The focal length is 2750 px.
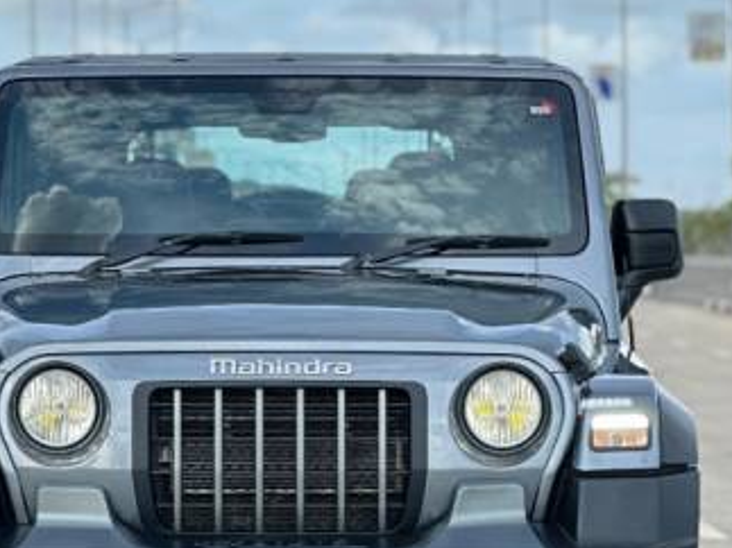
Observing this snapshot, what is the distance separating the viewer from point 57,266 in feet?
24.9

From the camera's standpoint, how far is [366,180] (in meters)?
7.70

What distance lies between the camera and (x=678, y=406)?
6.78m

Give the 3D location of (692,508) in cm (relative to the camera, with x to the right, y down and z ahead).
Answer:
(78, 56, 658)

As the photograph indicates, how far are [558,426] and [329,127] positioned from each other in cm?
159

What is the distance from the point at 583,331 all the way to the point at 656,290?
70.0 metres

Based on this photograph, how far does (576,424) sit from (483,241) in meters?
1.21

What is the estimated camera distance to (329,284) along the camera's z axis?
7176 mm

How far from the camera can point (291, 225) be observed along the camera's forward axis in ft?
25.0

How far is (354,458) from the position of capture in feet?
21.2

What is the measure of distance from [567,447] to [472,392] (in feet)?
0.85

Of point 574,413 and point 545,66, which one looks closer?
point 574,413

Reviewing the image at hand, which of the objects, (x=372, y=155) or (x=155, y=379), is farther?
(x=372, y=155)

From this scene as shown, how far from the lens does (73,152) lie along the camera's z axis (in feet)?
25.5

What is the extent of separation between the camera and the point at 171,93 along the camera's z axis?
7816mm

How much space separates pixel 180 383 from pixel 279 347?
0.25 m

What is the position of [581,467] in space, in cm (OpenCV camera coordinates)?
(50, 45, 642)

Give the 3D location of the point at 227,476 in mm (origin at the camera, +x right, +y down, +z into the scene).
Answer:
(-324, 476, 6431)

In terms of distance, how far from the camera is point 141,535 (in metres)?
6.38

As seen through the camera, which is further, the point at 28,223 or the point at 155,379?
the point at 28,223

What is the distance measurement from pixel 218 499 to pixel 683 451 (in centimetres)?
112
